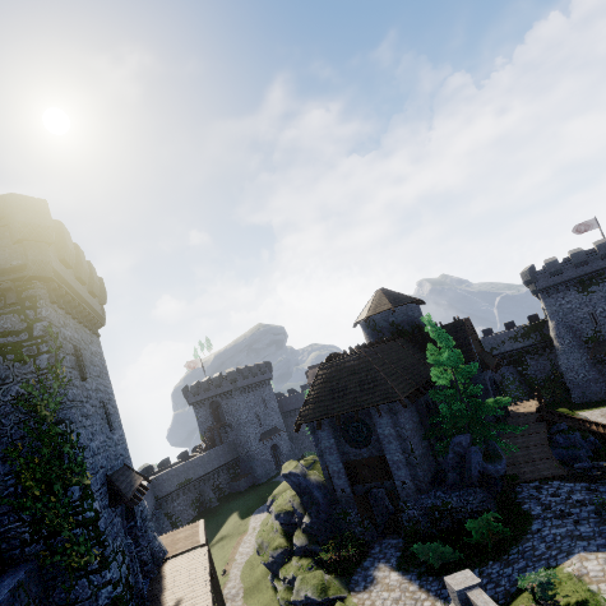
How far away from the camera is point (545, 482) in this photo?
809 inches

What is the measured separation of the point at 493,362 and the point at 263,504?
96.8ft

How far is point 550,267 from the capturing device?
51598 millimetres

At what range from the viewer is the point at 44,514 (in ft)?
43.1

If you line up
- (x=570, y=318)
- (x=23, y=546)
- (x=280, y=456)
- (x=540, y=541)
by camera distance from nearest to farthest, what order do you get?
(x=23, y=546)
(x=540, y=541)
(x=570, y=318)
(x=280, y=456)

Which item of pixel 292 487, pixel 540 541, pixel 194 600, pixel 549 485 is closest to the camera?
pixel 194 600

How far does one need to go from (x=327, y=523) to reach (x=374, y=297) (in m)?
20.2

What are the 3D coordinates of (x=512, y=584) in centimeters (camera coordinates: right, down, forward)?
(780, 1065, 1528)

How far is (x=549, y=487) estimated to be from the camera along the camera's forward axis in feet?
65.9

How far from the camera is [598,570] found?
43.5 feet

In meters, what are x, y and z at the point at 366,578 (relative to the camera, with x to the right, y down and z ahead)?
(3.16, 13.88, 19.84)

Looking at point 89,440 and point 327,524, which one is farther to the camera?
point 327,524

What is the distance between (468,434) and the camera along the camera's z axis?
71.8 ft

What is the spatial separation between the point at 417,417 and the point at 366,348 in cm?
514

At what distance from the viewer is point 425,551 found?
1919cm

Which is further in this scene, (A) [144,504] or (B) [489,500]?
(A) [144,504]

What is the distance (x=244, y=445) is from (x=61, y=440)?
49330mm

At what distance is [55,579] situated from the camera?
12.9 metres

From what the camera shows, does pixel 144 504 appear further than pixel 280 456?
No

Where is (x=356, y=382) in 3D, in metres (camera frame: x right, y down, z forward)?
(3.13, 4.86, 24.50)

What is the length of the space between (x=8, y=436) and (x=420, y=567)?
18856 mm

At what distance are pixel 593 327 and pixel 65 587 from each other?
186ft

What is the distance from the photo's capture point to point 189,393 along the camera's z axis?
213 feet
